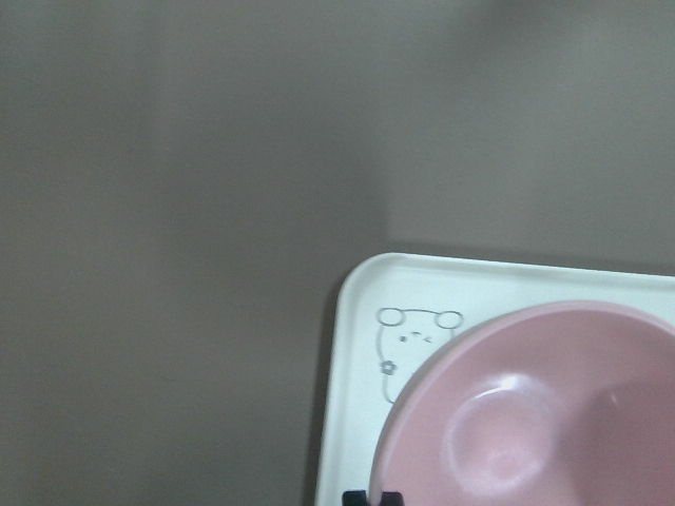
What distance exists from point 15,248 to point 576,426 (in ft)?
0.998

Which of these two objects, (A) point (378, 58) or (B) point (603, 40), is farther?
(B) point (603, 40)

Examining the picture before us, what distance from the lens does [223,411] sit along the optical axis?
296mm

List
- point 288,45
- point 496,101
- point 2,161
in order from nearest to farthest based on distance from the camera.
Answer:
point 2,161
point 288,45
point 496,101

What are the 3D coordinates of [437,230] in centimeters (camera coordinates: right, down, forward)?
(6.6, -1.7, 32.7)

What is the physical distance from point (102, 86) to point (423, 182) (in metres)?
0.202

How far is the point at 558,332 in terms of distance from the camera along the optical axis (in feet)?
0.697

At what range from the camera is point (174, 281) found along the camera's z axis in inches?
11.38

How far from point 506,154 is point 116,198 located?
0.253 m

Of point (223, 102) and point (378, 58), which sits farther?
point (378, 58)

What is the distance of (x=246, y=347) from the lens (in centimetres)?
29.9

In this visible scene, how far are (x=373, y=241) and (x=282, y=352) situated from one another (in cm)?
9.1

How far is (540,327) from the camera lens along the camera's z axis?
21.0 cm

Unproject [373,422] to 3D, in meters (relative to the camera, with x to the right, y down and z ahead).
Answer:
(0.023, 0.108, 0.317)

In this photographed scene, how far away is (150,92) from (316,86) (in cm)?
9.9

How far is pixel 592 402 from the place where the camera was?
22.6 centimetres

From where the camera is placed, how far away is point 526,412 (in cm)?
23.2

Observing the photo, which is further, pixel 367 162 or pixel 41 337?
pixel 367 162

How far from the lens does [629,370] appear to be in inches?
8.52

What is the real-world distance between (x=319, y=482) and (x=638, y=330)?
204 millimetres

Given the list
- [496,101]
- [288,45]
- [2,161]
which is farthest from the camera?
[496,101]

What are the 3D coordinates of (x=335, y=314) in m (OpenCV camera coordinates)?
(-0.001, 0.037, 0.311)

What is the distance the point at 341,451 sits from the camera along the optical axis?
0.312 meters
